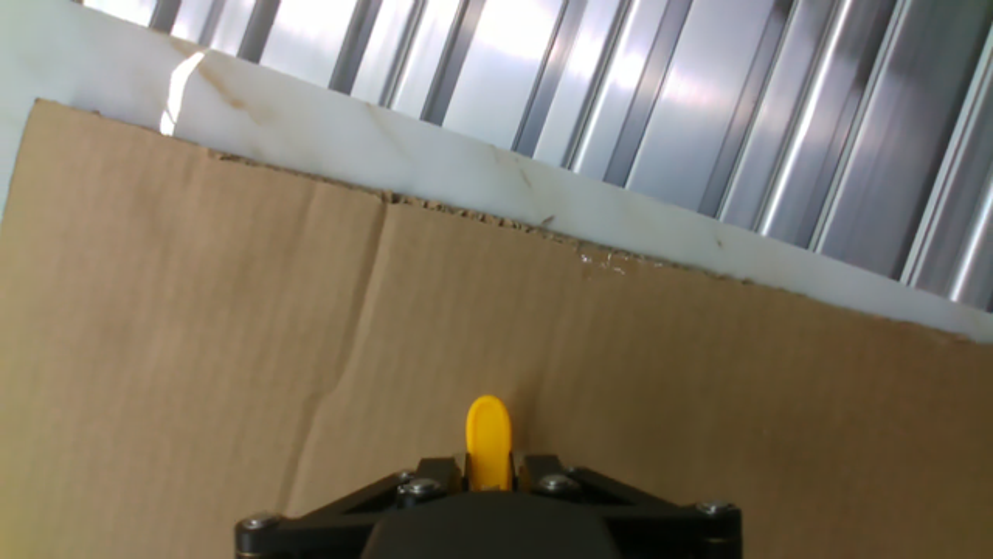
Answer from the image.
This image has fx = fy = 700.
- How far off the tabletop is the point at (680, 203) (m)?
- Its height is 0.000m.
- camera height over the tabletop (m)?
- The camera is at 0.284m.
